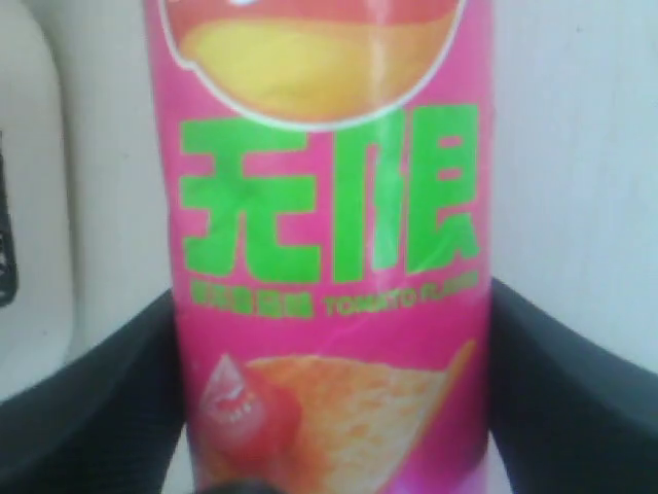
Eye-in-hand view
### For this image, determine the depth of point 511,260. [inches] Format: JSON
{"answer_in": 5.3}

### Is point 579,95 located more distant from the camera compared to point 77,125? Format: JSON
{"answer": false}

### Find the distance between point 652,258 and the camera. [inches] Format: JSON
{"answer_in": 4.9}

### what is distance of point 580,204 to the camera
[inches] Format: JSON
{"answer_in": 5.1}

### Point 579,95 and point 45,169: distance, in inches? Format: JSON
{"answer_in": 6.2}

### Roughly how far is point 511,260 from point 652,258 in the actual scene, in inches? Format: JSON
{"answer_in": 1.3}

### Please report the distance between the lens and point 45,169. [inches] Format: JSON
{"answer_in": 6.5}

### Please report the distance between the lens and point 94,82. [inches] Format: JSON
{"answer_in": 6.3}

